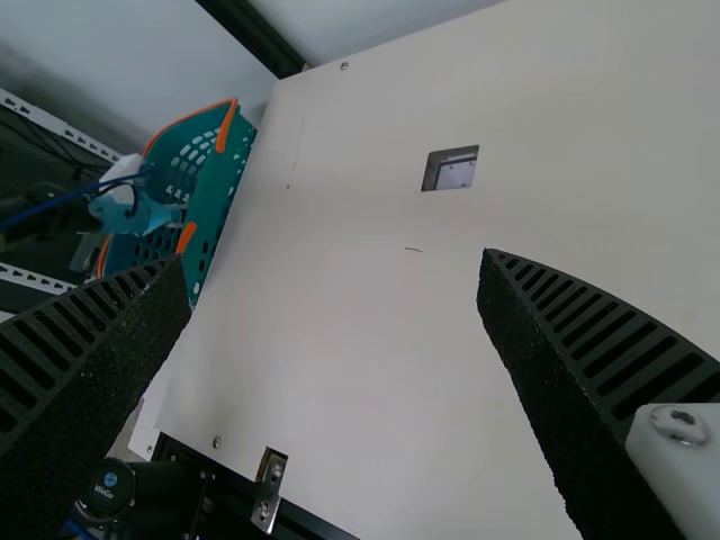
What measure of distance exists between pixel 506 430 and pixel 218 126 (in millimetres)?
732

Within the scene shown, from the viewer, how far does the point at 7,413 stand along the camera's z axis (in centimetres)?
6.4

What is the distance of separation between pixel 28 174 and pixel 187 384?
0.864 m

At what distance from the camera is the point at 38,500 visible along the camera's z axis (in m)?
0.066

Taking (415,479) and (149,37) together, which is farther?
(149,37)

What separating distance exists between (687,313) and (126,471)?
1.826 feet

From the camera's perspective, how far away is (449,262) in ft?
1.447

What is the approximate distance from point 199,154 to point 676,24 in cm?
80.0

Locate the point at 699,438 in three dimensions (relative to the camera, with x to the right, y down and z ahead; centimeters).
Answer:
(4.4, 2.2, 5.7)

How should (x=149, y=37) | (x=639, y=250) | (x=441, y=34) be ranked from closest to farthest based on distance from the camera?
(x=639, y=250) < (x=441, y=34) < (x=149, y=37)

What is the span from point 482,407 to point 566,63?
0.345 m

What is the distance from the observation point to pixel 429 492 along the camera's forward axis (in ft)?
1.233

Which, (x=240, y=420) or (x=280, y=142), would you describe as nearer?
(x=240, y=420)

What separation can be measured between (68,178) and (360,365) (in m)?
1.120

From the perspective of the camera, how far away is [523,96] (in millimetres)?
456

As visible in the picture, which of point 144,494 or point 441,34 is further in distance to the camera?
point 441,34

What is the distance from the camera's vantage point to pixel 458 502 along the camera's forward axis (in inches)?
14.13

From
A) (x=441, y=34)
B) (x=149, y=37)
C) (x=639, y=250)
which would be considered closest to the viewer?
(x=639, y=250)

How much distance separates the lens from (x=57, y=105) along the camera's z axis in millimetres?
1216

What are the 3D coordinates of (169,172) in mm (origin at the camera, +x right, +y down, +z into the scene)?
(-387, -195, 886)

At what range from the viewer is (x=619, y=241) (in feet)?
1.156

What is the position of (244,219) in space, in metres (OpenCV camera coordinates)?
(-0.181, -0.077, 0.687)

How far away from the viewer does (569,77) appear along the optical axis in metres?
0.430
